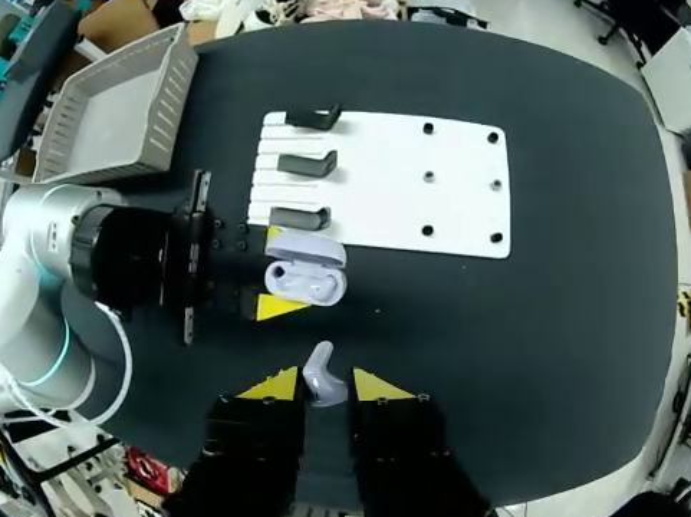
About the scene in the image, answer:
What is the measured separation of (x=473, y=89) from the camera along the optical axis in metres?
0.328

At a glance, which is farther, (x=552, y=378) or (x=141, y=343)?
(x=141, y=343)

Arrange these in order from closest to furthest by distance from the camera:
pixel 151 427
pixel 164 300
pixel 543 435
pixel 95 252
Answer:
pixel 95 252 → pixel 164 300 → pixel 543 435 → pixel 151 427

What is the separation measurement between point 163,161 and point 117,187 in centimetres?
12.2

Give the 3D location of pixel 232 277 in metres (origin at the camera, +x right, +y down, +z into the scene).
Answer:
(-0.079, 0.014, 0.200)

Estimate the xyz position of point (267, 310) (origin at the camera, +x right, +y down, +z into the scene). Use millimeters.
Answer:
(-52, 35, 197)

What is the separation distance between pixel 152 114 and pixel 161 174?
0.095 meters

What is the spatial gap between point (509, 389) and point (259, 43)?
1.939 feet

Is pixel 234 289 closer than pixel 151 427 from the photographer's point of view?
Yes

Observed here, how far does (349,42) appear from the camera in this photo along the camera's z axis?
1.154ft

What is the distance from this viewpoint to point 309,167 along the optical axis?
0.310 m

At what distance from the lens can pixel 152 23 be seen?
2.822 ft

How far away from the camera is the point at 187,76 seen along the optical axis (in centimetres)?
36.2

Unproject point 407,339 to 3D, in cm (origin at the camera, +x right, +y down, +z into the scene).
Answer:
(6.8, 8.8, 31.8)

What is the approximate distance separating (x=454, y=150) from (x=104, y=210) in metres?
0.340

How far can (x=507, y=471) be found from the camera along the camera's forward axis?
0.290 m

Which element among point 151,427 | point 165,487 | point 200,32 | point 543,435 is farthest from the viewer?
point 165,487

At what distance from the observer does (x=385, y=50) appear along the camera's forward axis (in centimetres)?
34.5

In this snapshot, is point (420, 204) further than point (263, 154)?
No

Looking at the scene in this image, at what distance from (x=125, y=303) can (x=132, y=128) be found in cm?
39.8

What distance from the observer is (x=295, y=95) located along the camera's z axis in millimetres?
352

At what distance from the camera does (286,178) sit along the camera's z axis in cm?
33.5

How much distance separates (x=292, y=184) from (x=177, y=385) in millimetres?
309
